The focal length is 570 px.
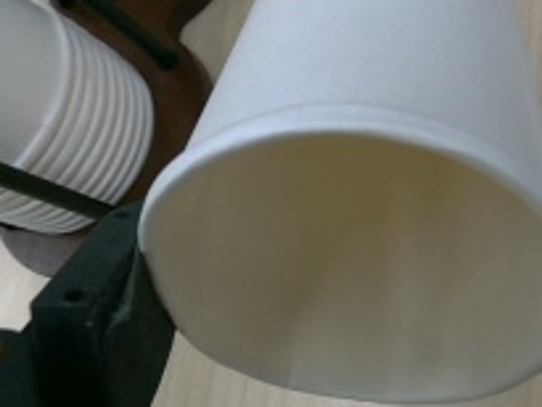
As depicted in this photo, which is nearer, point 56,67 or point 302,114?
point 302,114

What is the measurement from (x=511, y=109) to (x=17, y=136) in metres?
0.14

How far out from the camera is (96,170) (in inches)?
7.47

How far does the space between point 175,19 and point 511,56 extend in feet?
0.59

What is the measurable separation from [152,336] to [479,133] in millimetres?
52

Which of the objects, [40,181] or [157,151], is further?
[157,151]

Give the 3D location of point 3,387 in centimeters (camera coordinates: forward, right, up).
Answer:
(6.2, -2.8, -1.9)

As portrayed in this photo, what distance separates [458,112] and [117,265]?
0.05m

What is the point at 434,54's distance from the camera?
0.198ft

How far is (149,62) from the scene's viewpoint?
0.22 m

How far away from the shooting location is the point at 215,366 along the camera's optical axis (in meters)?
0.18

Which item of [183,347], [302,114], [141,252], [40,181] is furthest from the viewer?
[183,347]

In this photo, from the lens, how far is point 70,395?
0.230ft

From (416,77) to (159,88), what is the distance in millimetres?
168

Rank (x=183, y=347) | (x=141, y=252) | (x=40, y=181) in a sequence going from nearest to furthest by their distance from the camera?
1. (x=141, y=252)
2. (x=40, y=181)
3. (x=183, y=347)

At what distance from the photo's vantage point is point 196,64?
0.21 m

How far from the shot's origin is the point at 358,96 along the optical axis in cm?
5.4

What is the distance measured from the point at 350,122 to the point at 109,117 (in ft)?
0.49

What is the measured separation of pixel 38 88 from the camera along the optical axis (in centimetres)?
16.6

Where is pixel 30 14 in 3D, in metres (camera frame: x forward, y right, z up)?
(0.171, -0.071, 0.056)

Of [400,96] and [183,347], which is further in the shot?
[183,347]

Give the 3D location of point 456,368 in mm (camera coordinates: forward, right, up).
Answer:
(79, 26, -23)

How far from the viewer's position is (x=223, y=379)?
0.18m
